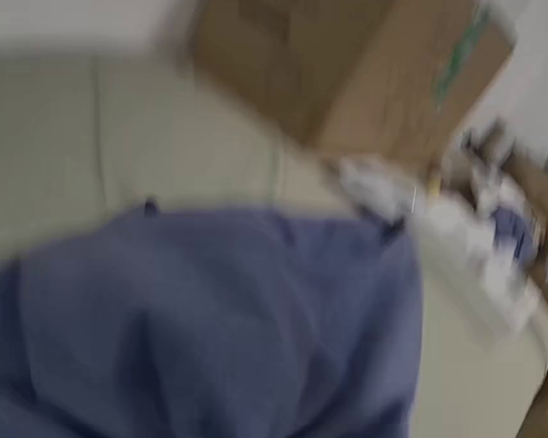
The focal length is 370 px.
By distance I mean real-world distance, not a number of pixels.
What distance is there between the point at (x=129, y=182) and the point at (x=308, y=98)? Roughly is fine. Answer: approximately 41cm
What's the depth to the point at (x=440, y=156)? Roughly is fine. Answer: approximately 103cm
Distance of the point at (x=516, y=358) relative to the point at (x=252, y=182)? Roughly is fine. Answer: approximately 53cm
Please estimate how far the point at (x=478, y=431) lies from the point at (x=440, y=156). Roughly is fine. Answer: approximately 84cm
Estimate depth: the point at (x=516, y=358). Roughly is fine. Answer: approximately 51cm
